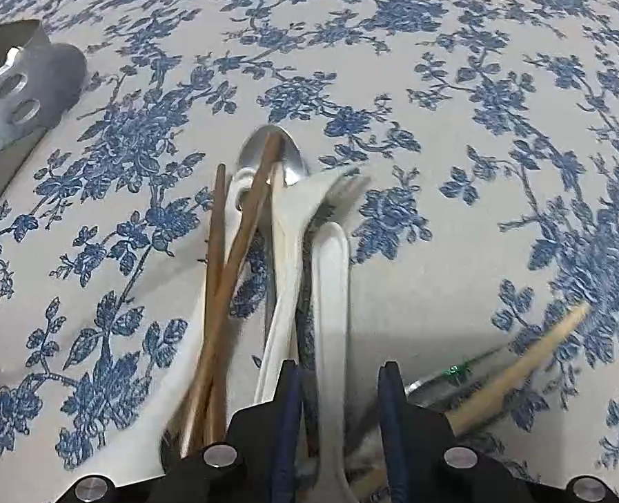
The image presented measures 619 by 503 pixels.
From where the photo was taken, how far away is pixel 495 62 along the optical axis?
226 millimetres

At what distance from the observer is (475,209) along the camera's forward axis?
17.0cm

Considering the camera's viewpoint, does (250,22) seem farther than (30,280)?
Yes

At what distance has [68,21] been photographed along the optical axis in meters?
0.291

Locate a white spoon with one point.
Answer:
(330, 331)

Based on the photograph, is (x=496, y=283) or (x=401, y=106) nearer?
(x=496, y=283)

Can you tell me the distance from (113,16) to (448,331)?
1.090 ft

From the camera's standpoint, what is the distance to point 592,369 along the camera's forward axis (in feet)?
0.430

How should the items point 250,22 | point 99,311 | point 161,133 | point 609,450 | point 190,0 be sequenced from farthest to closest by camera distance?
point 190,0 → point 250,22 → point 161,133 → point 99,311 → point 609,450

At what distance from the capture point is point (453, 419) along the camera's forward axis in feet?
0.399

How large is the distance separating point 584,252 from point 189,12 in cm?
29.5

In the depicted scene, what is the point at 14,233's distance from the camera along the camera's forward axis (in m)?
0.174

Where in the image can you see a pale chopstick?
(527, 362)

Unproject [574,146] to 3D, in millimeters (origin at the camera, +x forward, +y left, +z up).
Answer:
(189, -139, 58)

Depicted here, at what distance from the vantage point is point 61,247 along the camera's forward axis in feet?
0.552

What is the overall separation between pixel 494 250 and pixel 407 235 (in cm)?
3.6

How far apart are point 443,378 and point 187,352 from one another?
0.293 feet

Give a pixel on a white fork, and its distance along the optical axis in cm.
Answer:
(301, 213), 15.0 cm

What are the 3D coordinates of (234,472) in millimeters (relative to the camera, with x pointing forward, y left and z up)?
(74, 15, -42)

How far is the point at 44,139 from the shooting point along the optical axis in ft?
0.681
